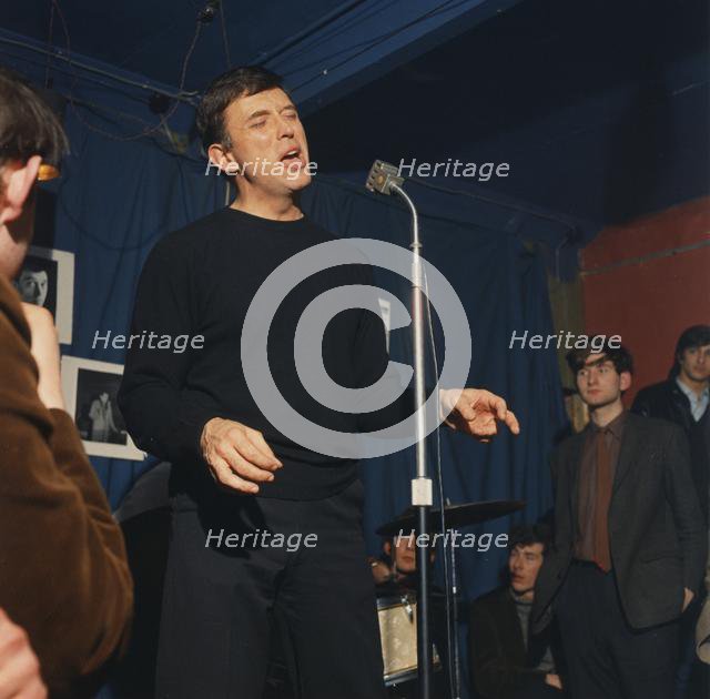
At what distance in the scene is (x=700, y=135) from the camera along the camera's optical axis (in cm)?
553

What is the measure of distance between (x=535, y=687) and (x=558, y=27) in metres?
3.39

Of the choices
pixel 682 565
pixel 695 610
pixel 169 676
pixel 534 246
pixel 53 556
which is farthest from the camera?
pixel 534 246

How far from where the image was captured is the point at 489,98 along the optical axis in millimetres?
5051

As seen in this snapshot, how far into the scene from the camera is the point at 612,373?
193 inches

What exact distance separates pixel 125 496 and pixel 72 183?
5.07 ft

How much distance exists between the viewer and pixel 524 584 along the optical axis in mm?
5129

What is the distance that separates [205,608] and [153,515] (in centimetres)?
231

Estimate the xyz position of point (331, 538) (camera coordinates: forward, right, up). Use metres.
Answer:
(1.80, -0.05, -0.38)

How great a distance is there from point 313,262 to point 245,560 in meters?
0.74

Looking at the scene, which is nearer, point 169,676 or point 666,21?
point 169,676

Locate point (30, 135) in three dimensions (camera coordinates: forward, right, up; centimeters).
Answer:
(96, -35, 23)

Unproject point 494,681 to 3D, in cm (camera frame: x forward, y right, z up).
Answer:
(468, 73, -174)

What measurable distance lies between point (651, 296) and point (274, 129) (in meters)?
4.70

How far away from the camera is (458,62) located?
4.65 metres

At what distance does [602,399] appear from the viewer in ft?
15.9

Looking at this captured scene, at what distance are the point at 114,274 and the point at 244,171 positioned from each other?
2.42m

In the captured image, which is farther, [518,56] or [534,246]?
[534,246]

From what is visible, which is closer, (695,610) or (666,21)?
(666,21)

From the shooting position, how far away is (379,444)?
17.0 feet

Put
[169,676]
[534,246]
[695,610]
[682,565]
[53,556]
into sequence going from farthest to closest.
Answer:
[534,246] > [695,610] > [682,565] > [169,676] > [53,556]

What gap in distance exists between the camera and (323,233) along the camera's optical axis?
2.21m

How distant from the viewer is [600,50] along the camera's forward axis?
468cm
